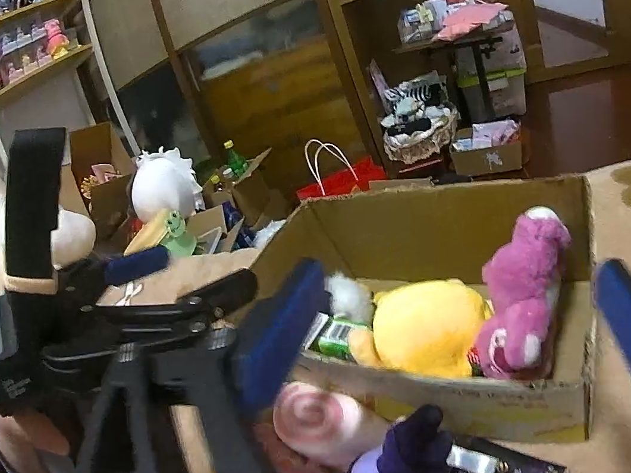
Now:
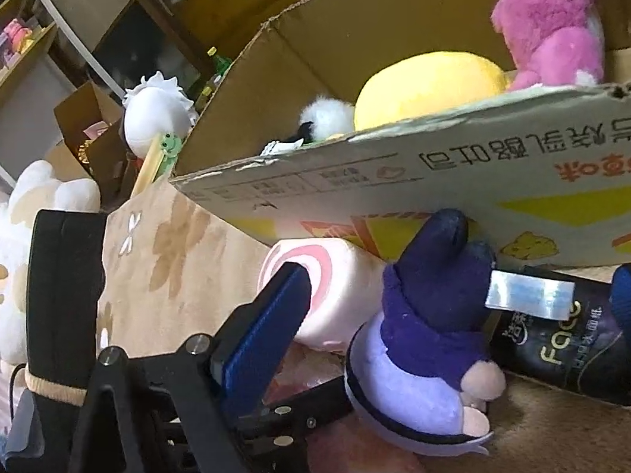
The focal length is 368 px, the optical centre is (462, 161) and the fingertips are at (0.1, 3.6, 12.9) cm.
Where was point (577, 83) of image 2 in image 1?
[525, 345]
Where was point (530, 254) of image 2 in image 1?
[479, 430]
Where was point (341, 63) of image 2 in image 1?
[361, 251]
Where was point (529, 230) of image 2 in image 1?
[480, 421]
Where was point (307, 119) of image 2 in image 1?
[328, 289]
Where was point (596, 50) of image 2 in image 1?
[545, 317]
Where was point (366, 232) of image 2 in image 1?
[371, 398]
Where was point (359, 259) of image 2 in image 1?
[363, 415]
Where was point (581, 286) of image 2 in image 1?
[508, 455]
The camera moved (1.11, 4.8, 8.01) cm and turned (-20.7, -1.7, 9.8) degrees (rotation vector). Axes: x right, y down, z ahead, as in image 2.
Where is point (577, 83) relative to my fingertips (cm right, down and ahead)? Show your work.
In image 1: (525, 345)
Lens distortion: too large to triangulate
Estimated depth ≈ 12.0 cm
Right of the camera ≈ 3.9 cm
Down from the camera ≈ -2.7 cm
Offset = (right, down, depth) − fingertips = (3.9, -2.7, 12.0) − (0.1, 3.6, 12.9) = (3.8, -6.3, -0.9) cm
Between the fingers? no
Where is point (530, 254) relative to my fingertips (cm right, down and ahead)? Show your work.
In image 1: (479, 430)
Lens distortion: too large to triangulate
Estimated depth ≈ 14.3 cm
Right of the camera ≈ 2.8 cm
Down from the camera ≈ 3.7 cm
Offset = (right, down, depth) − fingertips = (2.8, 3.7, 14.3) − (0.1, 3.6, 12.9) = (2.7, 0.1, 1.4) cm
Between the fingers? maybe
